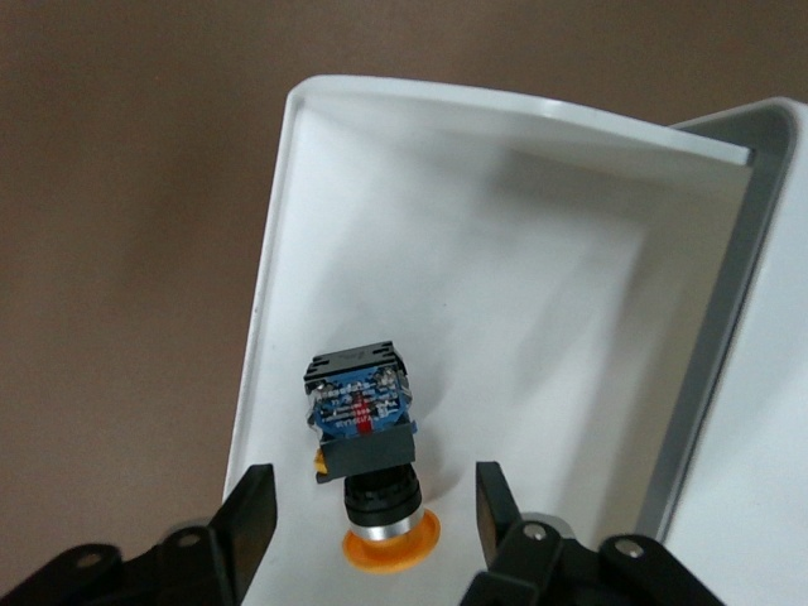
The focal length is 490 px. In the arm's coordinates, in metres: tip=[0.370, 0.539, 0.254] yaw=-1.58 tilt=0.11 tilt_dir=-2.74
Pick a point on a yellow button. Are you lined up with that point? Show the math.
Yellow button: at (366, 448)
Going straight down, the gripper lands at: (375, 461)
Error right in the picture ≈ -0.003 m
Error up in the picture ≈ 0.005 m
Picture right, in the arm's axes = (cos(yaw), sin(yaw)) = (cos(-1.58), sin(-1.58)) = (-0.009, -1.000)
Picture up, in the arm's axes = (-sin(yaw), cos(yaw)) = (1.000, -0.009)
Move = error right × picture right + error up × picture up = -0.003 × (-0.009, -1.000) + 0.005 × (1.000, -0.009) = (0.005, 0.003) m
Target = tip + move = (0.370, 0.539) + (0.005, 0.003) = (0.375, 0.542) m
Length of the move = √(0.005² + 0.003²) = 0.006 m
Lined up (within 0.02 m)? 0.006 < 0.02, so yes
